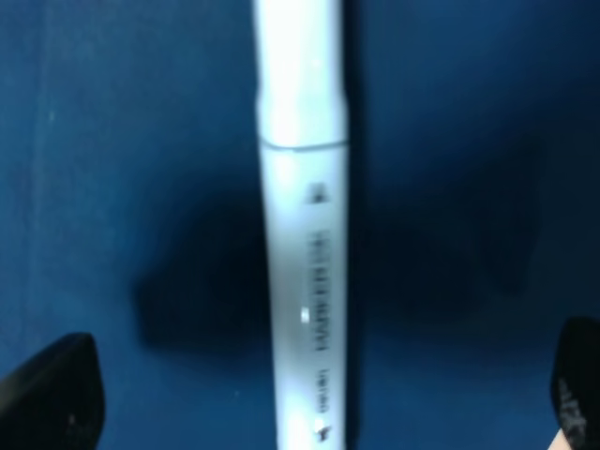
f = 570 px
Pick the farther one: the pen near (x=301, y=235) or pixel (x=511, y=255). pixel (x=511, y=255)
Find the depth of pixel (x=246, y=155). 122 millimeters
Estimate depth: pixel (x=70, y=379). 108 millimeters
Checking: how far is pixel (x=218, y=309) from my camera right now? 136 millimeters
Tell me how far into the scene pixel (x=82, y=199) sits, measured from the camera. 123 millimeters
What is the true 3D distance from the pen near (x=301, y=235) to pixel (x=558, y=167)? 59 millimeters
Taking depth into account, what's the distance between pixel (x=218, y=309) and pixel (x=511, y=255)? 70 millimeters
